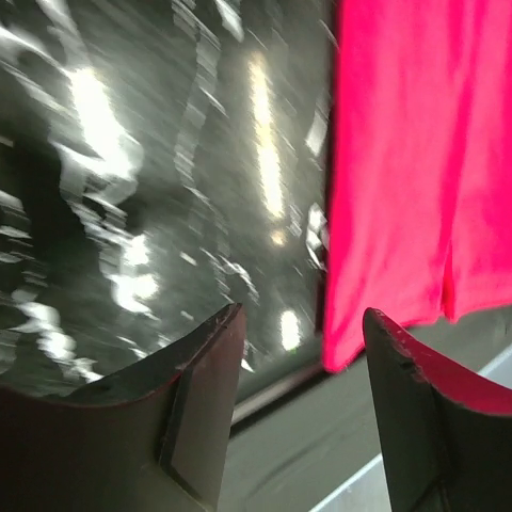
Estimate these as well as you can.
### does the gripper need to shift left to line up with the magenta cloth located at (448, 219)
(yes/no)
No

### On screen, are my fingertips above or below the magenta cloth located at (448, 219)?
Below

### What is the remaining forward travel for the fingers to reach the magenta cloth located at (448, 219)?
Roughly 5.4 inches

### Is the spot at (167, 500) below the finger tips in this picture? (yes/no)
Yes

